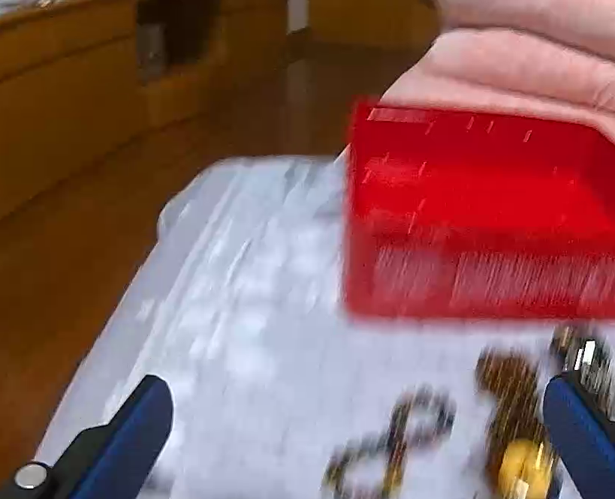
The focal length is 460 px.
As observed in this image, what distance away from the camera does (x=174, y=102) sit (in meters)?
1.884

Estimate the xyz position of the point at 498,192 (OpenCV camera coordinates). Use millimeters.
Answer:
(177, -53, 400)

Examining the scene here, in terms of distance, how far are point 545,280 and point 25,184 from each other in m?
1.533

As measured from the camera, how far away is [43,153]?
4.386 ft

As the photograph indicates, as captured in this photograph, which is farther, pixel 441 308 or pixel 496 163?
pixel 496 163

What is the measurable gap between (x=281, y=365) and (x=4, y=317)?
42.90 inches

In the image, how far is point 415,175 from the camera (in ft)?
1.401

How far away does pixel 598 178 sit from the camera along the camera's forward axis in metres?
0.385

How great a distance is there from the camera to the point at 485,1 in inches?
31.58

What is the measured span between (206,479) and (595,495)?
0.161 meters

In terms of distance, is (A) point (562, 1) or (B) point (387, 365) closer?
(B) point (387, 365)

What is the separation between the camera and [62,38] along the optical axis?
4.157ft

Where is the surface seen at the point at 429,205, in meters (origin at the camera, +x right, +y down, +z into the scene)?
(0.103, -0.037, 0.381)

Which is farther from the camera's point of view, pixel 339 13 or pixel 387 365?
pixel 339 13

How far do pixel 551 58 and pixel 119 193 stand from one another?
1.342 m

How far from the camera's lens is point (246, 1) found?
2.177 meters

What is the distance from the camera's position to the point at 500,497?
0.164 metres
